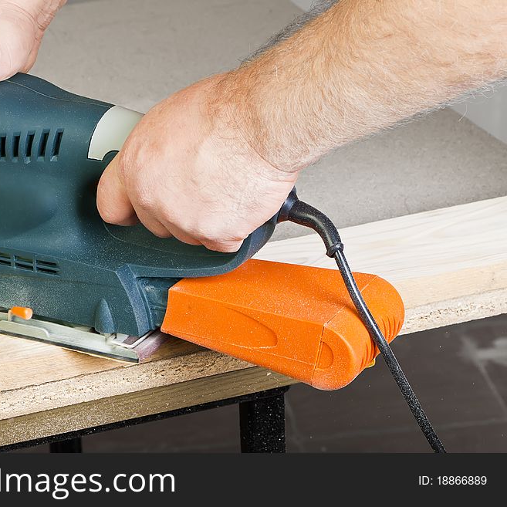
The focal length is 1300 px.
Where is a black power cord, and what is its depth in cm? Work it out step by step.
Pixel: (370, 322)
Edge pixels: (293, 188), (444, 450)
Size in the image = √((444 − 293)² + (450 − 188)²) = 302 px
Actual size ≈ 20.1 cm
Depth = focal length × actual size / size in the image = 1300 × 20.1 / 302 = 86.5 cm
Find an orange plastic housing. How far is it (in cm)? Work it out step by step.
Pixel: (286, 319)
Edge pixels: (168, 305), (397, 331)
Size in the image = √((397 − 168)² + (331 − 305)²) = 230 px
Actual size ≈ 15.4 cm
Depth = focal length × actual size / size in the image = 1300 × 15.4 / 230 = 87.0 cm
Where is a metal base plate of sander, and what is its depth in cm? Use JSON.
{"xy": [32, 326], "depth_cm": 93.7}
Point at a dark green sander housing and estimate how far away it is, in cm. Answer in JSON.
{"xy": [51, 219], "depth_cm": 92.6}
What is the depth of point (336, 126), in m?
0.80
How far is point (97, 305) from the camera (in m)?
0.91
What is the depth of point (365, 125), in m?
0.80
